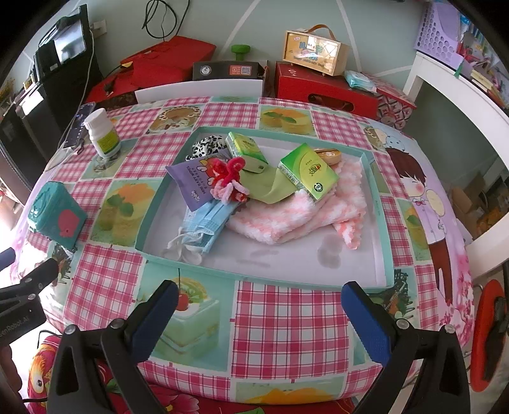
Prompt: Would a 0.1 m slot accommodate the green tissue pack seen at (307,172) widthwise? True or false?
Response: True.

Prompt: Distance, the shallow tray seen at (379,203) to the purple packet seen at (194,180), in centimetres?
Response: Approx. 24.4 cm.

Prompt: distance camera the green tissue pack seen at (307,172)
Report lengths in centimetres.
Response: Approx. 21.1 cm.

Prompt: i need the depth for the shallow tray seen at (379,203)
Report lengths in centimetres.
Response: Approx. 23.4 cm.

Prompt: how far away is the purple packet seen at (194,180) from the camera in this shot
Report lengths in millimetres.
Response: Approx. 214 mm.

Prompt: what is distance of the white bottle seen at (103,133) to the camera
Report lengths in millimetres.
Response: Approx. 257 mm.

